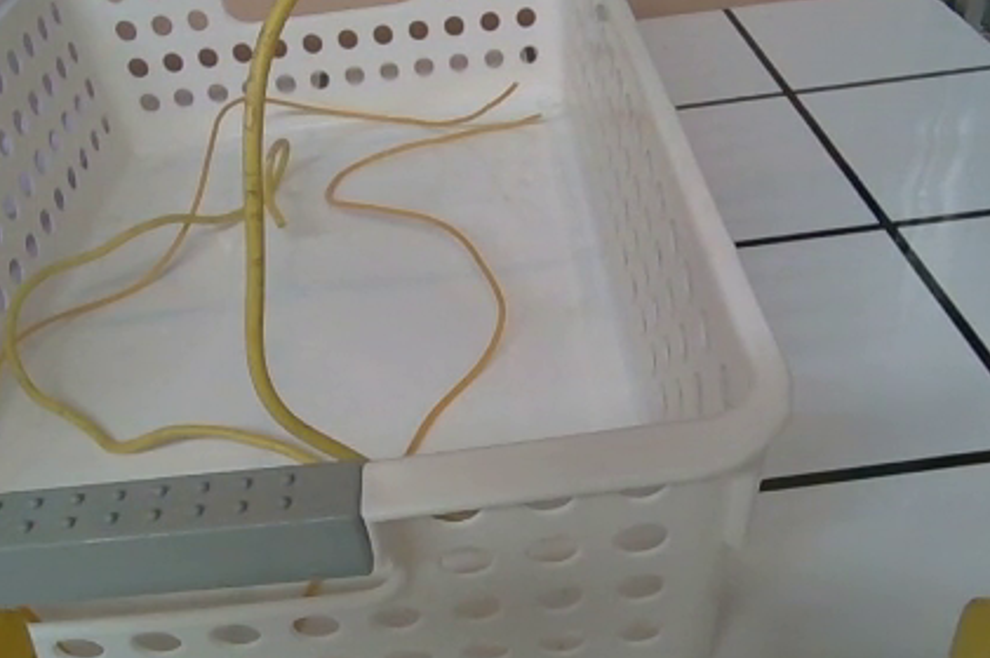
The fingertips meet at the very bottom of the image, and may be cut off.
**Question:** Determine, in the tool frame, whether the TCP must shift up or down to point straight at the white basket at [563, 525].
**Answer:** To aim directly at the white basket at [563, 525], the end effector must shift, in its own frame, down.

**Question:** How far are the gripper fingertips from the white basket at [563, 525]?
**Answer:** The straight-line distance between the gripper tips and the white basket at [563, 525] is 5.2 centimetres.

